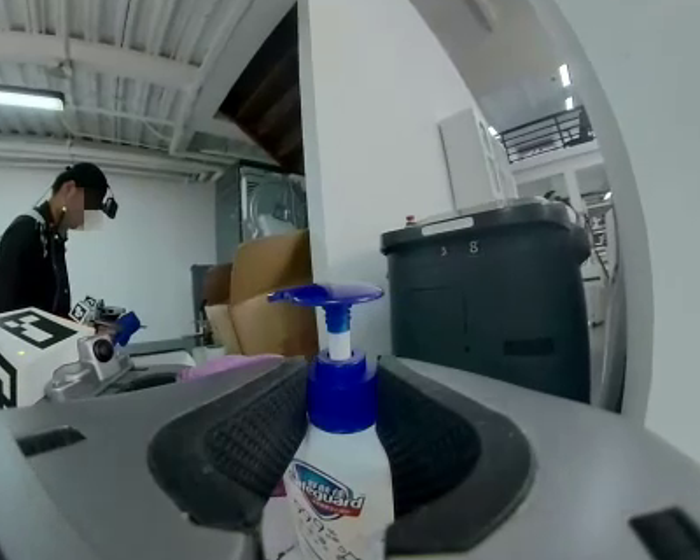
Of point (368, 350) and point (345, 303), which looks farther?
point (368, 350)

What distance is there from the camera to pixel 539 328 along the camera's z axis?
0.535 metres

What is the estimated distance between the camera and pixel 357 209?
96.7 centimetres

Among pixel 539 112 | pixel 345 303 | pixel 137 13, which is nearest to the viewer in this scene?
pixel 345 303

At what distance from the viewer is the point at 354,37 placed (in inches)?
39.80

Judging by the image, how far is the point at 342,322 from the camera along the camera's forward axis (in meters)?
0.108

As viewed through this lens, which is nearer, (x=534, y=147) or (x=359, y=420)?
(x=359, y=420)

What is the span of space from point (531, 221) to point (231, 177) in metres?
1.693

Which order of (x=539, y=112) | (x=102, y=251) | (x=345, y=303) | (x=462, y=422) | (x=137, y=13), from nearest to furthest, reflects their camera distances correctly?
(x=462, y=422) < (x=345, y=303) < (x=137, y=13) < (x=102, y=251) < (x=539, y=112)

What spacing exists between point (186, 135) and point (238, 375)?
2.857 metres

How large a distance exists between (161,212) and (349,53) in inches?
112.85

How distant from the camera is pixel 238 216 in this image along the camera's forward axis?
151.3 cm

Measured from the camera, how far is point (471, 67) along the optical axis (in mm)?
4074

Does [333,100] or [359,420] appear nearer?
[359,420]

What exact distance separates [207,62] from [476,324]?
2.060 m

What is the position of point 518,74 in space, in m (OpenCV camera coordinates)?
(3.359, -3.788, 3.645)

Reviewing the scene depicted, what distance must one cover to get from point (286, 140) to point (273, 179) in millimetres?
747

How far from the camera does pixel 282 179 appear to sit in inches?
67.17

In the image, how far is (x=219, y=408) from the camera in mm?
72

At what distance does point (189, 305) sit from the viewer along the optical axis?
2.935 m

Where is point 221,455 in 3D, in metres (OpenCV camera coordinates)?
(-0.036, 0.052, 0.067)

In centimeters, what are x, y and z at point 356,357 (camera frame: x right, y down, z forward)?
(0.3, 3.2, 11.1)

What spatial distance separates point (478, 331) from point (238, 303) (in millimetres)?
757
